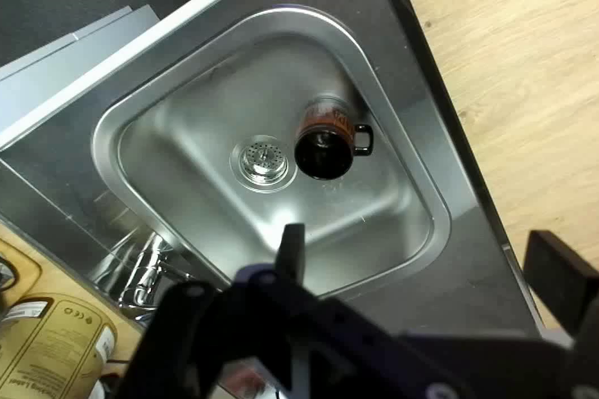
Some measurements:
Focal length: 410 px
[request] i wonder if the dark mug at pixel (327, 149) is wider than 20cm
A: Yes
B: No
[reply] B
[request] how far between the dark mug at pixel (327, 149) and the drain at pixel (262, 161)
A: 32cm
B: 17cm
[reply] B
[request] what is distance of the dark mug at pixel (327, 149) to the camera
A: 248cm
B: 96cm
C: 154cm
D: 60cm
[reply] D
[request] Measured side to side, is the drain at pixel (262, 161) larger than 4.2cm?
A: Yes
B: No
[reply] A
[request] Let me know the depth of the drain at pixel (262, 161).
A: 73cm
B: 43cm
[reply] A
